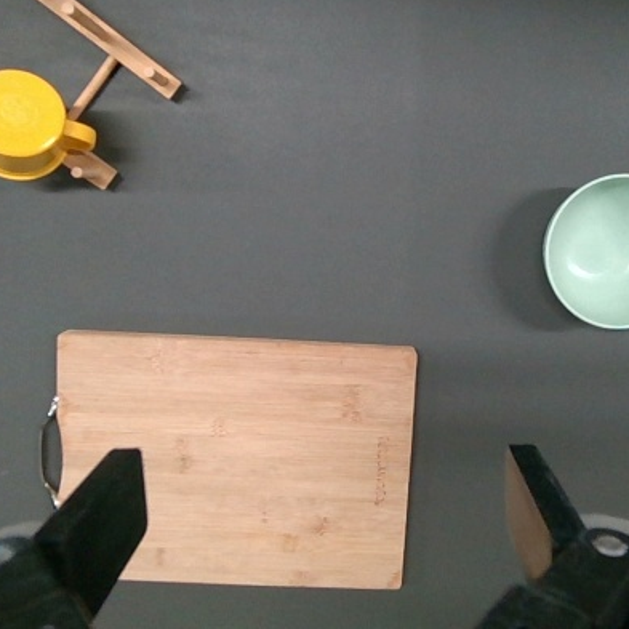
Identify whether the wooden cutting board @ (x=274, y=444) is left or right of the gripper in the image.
left

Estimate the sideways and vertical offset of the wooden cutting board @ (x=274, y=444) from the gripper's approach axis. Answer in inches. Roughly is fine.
3 left, then 6 down

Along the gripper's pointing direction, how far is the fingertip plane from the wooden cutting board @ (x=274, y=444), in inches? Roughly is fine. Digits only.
16

